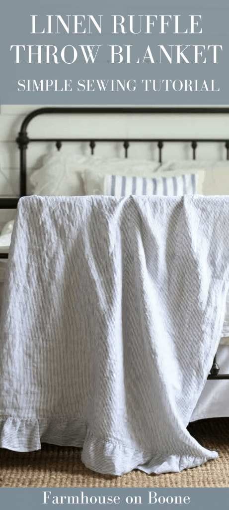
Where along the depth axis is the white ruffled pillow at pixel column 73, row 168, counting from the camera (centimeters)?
The white ruffled pillow at pixel column 73, row 168 sits about 373.6 centimeters away.
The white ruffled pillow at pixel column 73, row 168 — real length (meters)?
Probably 0.636 meters.
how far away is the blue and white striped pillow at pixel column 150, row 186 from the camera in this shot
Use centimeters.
355.9 centimeters from the camera.
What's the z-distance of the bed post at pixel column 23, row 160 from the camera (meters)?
It's 3.912 meters away.
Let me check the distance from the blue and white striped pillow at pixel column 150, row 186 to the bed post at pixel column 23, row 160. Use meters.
It's about 0.753 meters.
